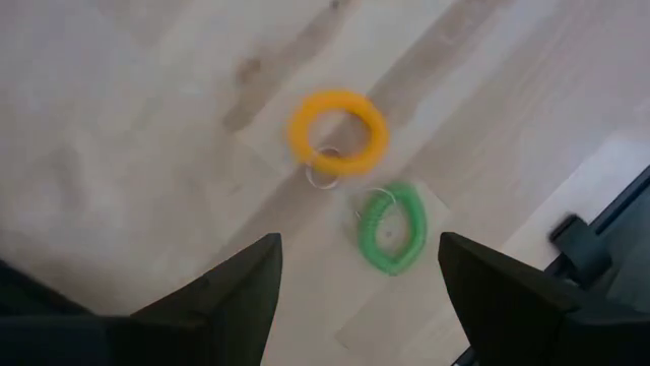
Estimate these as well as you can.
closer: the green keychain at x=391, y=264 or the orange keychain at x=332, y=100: the orange keychain
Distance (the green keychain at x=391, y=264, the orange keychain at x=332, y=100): 11.3 centimetres
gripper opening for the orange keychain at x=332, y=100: 5.5 centimetres
